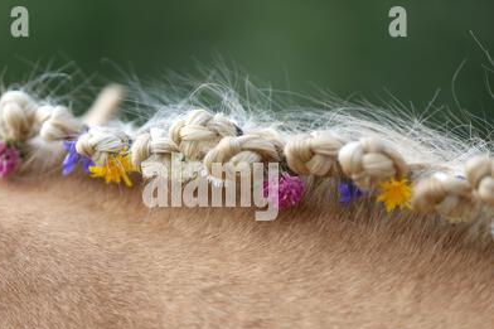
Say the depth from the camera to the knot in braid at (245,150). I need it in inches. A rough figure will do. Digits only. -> 29
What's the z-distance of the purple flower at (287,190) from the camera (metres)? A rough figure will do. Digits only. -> 0.74
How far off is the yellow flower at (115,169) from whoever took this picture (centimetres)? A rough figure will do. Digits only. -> 80
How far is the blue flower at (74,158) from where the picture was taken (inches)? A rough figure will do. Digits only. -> 33
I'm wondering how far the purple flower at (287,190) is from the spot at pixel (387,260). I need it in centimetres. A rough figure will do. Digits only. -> 8
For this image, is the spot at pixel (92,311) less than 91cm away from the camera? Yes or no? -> yes
